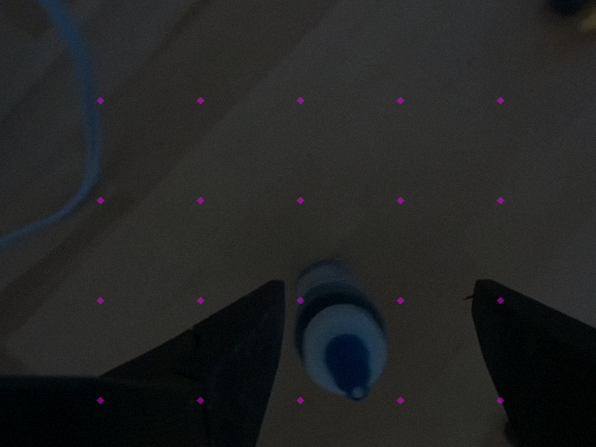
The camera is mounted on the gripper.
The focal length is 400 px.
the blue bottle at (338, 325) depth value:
15 centimeters
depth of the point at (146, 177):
22 centimeters
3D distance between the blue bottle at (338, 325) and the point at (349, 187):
10 centimeters
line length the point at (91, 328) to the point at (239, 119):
14 centimeters
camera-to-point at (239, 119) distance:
22 centimeters
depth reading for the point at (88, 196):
22 centimeters
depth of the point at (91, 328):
22 centimeters
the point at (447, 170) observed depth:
23 centimeters
